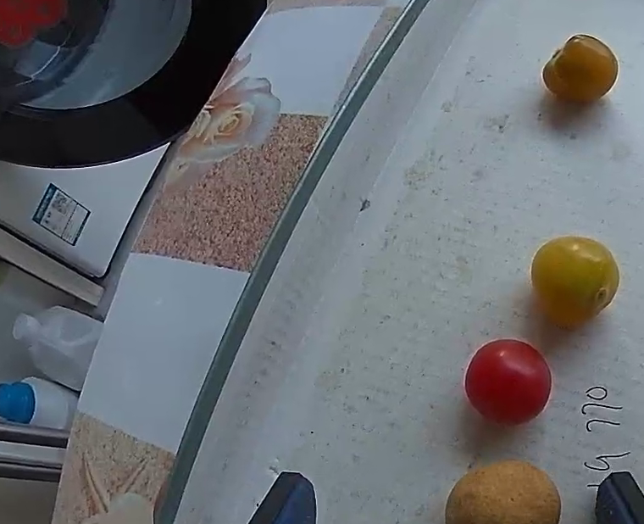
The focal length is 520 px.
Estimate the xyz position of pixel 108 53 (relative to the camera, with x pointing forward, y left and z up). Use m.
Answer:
(0.715, 0.340, 0.321)

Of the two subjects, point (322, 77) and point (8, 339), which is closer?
point (322, 77)

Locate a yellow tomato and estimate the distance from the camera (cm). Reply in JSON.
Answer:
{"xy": [574, 281], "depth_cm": 11.1}

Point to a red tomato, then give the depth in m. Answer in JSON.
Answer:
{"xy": [507, 381], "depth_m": 0.108}

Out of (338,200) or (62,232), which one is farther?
(62,232)

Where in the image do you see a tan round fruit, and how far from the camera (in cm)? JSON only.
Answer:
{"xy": [503, 512], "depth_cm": 9.2}

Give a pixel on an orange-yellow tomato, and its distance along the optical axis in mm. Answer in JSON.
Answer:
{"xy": [580, 69], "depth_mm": 137}

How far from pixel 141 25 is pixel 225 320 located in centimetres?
67.7

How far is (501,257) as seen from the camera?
13.9 centimetres

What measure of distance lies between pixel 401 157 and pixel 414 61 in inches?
1.30

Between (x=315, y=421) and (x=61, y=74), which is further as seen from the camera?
(x=61, y=74)

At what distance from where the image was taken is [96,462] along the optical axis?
0.538 feet

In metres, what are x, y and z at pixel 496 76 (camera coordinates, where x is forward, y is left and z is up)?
(0.168, -0.057, 0.066)

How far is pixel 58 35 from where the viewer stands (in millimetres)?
707

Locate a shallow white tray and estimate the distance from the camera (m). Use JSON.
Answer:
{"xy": [315, 241], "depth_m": 0.144}

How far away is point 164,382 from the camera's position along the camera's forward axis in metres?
0.17

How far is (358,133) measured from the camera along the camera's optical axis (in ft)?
0.48

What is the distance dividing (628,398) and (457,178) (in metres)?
0.08

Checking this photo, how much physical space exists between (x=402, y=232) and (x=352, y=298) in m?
0.02

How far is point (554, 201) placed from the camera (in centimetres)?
14.0

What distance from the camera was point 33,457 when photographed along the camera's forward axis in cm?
42.1

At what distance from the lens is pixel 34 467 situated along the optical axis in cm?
42.1
